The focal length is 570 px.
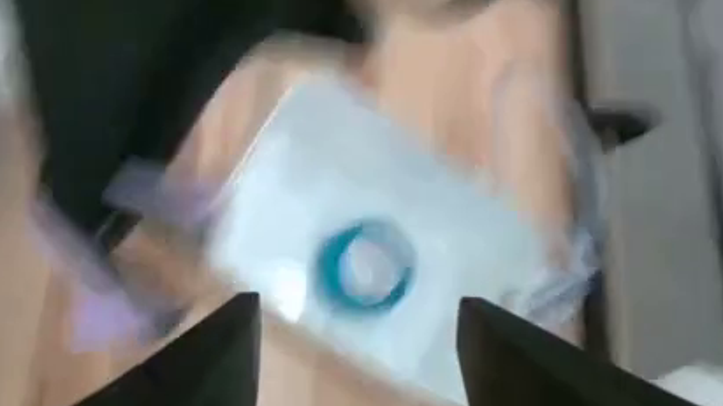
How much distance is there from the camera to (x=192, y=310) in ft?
1.184

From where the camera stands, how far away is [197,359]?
7.4cm

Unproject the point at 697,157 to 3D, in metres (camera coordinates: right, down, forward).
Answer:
(1.154, -0.156, 2.085)

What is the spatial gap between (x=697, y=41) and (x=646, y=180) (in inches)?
28.72

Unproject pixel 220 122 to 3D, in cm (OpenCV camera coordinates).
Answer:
(-10.2, -5.8, 40.7)

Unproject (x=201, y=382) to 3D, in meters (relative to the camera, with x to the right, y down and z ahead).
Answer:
(-0.020, 0.022, 0.068)

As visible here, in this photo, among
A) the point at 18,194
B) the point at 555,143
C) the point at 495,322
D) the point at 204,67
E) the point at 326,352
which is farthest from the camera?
the point at 555,143

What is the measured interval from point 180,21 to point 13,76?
25.4 cm

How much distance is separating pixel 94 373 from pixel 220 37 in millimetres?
267

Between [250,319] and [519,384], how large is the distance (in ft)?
0.139

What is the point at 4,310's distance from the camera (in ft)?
1.036

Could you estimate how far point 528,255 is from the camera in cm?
38.6

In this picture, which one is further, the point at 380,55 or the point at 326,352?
the point at 380,55

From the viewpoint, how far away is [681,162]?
2.041 meters

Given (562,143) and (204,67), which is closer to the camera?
(204,67)

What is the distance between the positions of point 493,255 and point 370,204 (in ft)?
0.311

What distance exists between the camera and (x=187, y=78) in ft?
0.454

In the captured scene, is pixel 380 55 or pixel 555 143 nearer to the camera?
pixel 380 55

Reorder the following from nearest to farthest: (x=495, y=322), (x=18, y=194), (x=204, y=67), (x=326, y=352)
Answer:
1. (x=495, y=322)
2. (x=204, y=67)
3. (x=18, y=194)
4. (x=326, y=352)

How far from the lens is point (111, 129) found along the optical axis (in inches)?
4.93

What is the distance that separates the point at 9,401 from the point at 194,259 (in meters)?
0.135

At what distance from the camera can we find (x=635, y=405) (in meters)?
0.068

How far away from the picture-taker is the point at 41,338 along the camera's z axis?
12.59 inches
